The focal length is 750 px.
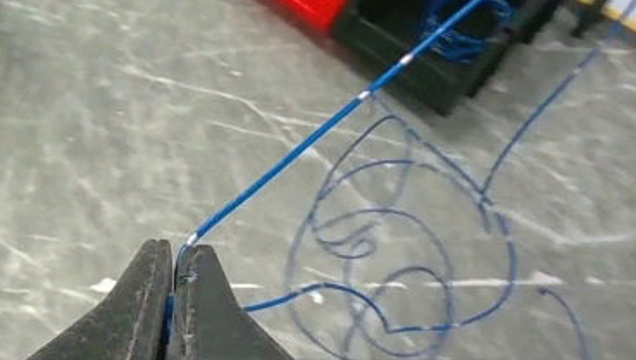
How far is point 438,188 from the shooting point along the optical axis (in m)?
0.585

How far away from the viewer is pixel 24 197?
20.33 inches

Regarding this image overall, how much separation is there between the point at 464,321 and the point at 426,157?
0.136 metres

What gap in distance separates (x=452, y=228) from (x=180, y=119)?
221mm

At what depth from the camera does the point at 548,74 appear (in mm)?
675

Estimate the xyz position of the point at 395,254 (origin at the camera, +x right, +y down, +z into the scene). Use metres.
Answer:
(0.053, 0.052, 0.547)

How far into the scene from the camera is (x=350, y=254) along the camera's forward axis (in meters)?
0.540

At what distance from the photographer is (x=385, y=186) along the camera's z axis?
1.896 ft

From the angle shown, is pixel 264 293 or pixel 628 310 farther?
pixel 628 310

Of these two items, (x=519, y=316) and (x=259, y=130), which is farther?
(x=259, y=130)

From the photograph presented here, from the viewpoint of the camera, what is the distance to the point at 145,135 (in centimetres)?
56.5

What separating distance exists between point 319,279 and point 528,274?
0.493 ft

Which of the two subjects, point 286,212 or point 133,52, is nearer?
point 286,212

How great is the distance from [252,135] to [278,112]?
31 millimetres

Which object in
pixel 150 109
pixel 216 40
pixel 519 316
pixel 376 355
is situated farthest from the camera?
pixel 216 40

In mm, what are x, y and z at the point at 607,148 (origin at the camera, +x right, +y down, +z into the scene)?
(228, -25, 637)

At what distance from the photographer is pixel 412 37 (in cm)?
66.5

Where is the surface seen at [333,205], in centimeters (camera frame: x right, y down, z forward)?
(0.9, 1.9, 56.0)

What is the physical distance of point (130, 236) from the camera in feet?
1.687

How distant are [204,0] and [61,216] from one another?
0.248m

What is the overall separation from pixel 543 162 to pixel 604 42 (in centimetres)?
16.3

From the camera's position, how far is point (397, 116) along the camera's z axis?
619 mm

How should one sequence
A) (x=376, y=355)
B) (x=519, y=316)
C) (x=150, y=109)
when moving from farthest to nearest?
(x=150, y=109), (x=519, y=316), (x=376, y=355)
